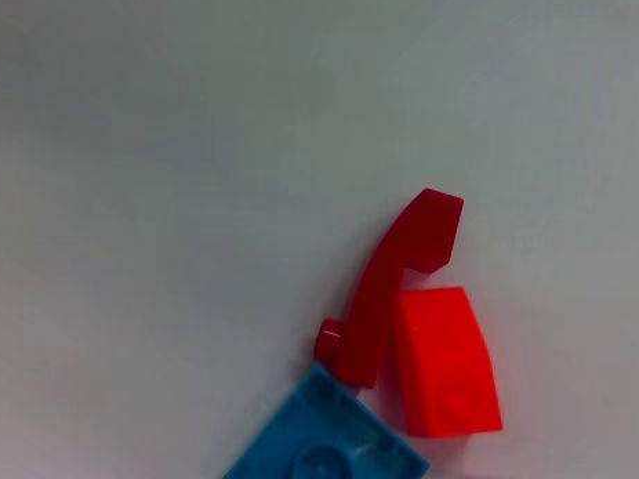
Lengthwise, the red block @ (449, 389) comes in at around 3.2 cm.
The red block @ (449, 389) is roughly 1.9 cm across.
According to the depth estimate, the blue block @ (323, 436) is 18.3 cm from the camera.
